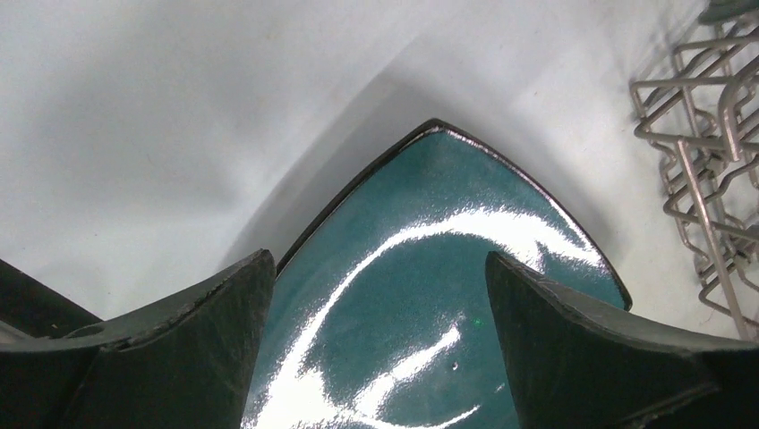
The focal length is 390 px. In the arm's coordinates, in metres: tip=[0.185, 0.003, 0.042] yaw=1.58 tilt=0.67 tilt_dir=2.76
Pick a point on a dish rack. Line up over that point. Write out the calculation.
Dish rack: pixel (696, 105)
Going straight down, the gripper lands at: (361, 241)
Offset right in the image ≈ 0.201 m
Offset up in the image ≈ 0.059 m
Image right, in the arm's axes = (cos(yaw), sin(yaw)) = (cos(1.58), sin(1.58)) = (-0.009, 1.000)
Image up, in the arm's axes = (-sin(yaw), cos(yaw)) = (-1.000, -0.009)
Move = offset right * image right + offset up * image up = 0.201 * (-0.009, 1.000) + 0.059 * (-1.000, -0.009) = (-0.061, 0.200) m
Target = tip + move = (0.185, 0.003) + (-0.061, 0.200) = (0.124, 0.203) m
Distance to move = sqrt((-0.061)^2 + 0.200^2) = 0.209 m
Lined up already (within 0.02 m)? 0.209 >= 0.02, so no
